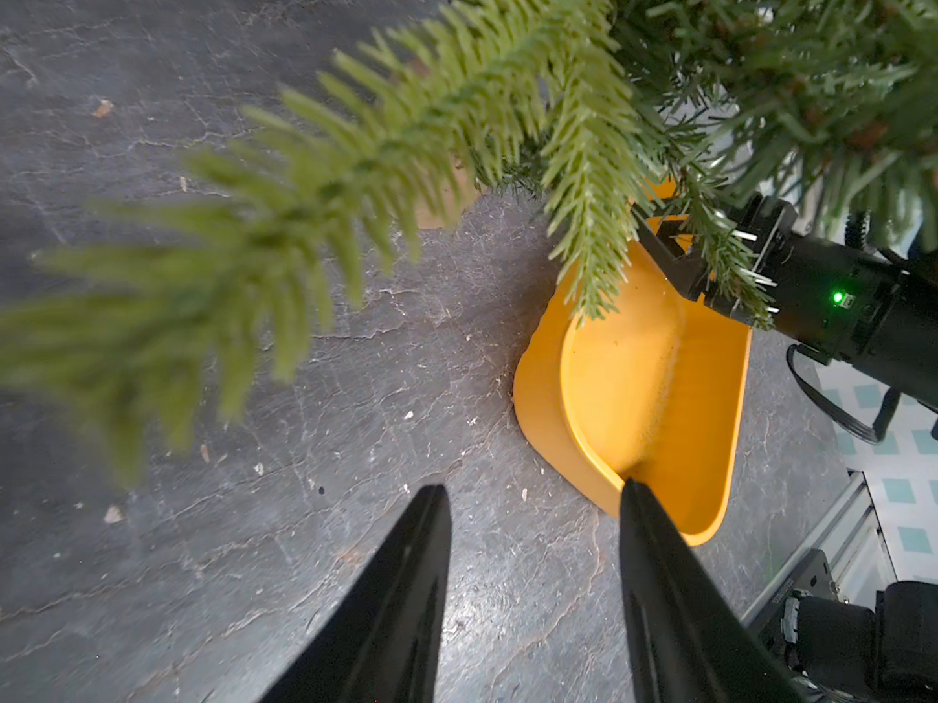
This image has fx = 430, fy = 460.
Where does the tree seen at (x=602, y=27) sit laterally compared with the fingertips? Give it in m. Best guess: 0.018 metres right.
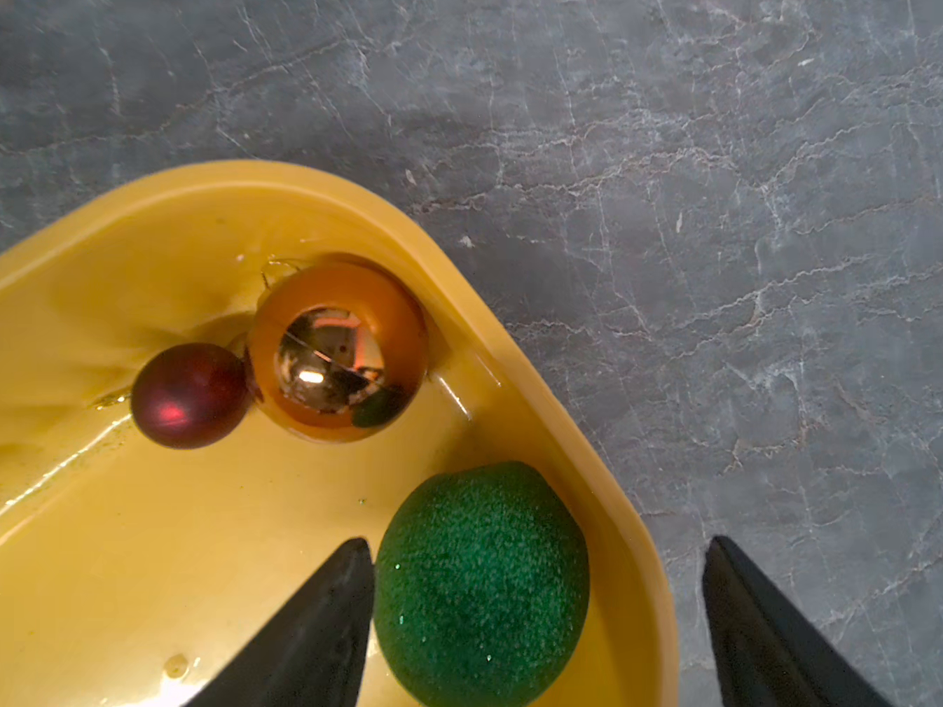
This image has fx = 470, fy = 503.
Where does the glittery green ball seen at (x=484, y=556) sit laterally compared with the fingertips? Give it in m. Best guess: 0.014 metres left.
